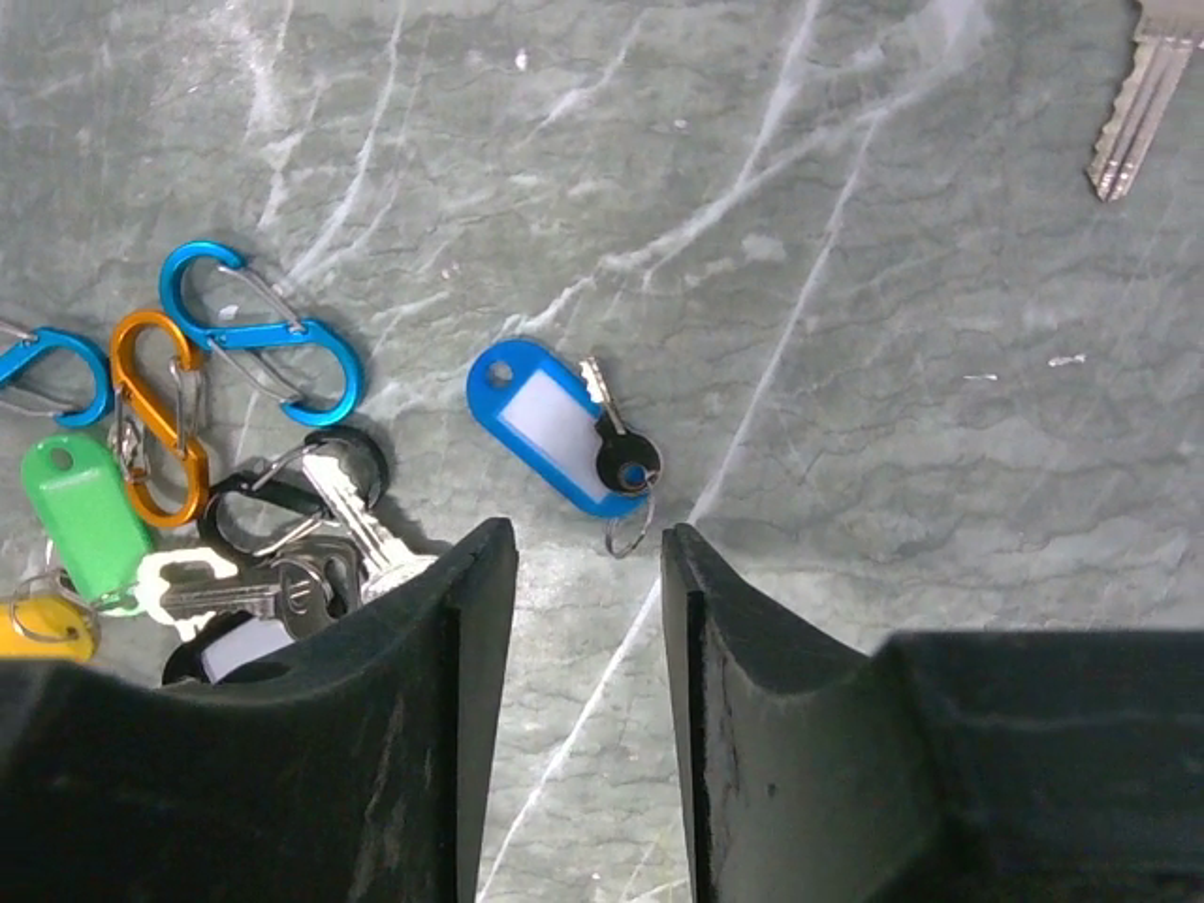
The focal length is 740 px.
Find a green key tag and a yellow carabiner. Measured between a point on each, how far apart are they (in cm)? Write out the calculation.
Green key tag: pixel (68, 471), depth ≈ 17.8 cm
Yellow carabiner: pixel (132, 394), depth ≈ 17.1 cm
Offset in the image plane ≈ 2.7 cm
Depth offset = 17.8 - 17.1 = 0.7 cm
Total distance = √(offset in the image plane² + depth offset²) = √(2.7² + 0.7²) = 2.8 cm
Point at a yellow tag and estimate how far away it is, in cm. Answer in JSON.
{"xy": [44, 625], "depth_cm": 19.2}
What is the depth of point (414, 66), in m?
0.15
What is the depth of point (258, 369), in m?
0.17
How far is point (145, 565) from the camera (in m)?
0.18
